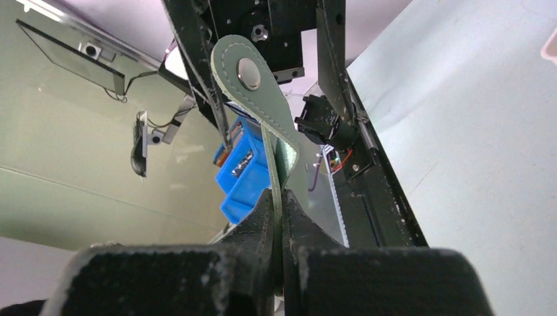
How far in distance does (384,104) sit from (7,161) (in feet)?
5.452

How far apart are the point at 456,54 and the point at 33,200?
1960 mm

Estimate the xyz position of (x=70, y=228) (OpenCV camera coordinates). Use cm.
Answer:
(-125.3, 41.0, 166.7)

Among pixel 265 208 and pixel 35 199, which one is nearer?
pixel 265 208

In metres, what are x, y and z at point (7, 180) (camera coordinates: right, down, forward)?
(-1.347, 0.102, 1.381)

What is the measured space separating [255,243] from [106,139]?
1445 mm

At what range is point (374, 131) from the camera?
2.039 ft

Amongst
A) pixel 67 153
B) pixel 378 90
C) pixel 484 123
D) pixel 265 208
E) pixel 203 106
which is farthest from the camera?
pixel 67 153

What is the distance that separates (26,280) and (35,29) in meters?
1.637

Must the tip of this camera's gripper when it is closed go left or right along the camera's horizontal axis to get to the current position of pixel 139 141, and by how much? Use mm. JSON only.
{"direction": "left", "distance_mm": 365}

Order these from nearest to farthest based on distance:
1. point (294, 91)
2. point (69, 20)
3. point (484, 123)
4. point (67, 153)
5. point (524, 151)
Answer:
point (524, 151)
point (484, 123)
point (69, 20)
point (294, 91)
point (67, 153)

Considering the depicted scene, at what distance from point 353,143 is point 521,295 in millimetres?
380

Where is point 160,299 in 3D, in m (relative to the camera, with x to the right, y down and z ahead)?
(-0.013, 0.015, 0.031)

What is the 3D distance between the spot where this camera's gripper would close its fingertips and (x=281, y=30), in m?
0.153

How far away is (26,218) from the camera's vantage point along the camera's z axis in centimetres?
157.3

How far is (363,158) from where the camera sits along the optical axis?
59.0 centimetres

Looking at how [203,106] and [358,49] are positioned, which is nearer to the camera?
[203,106]

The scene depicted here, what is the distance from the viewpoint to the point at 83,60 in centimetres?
66.5

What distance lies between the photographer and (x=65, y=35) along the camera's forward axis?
0.723 meters

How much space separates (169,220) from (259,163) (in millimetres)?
1167

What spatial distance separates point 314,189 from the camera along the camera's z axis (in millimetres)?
689

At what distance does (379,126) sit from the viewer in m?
0.600

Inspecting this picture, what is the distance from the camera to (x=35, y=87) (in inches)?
42.08

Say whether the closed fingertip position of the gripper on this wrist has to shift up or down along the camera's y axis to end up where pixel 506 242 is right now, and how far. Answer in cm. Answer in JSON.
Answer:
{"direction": "down", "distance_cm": 8.6}

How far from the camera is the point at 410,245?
440mm

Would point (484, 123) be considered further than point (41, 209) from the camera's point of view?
No

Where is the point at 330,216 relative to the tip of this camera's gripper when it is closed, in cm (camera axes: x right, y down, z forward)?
(10.7, 10.7, 46.1)
